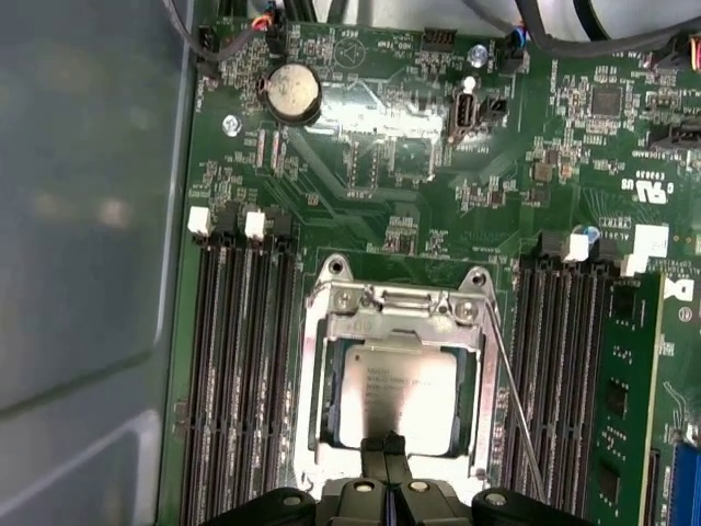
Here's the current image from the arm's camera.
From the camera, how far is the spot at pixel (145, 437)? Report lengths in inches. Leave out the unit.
6.5

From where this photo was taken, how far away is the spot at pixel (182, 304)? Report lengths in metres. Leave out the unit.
0.170

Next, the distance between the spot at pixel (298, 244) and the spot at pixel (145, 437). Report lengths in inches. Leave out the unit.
3.7

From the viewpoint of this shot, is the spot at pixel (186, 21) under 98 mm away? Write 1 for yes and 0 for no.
0

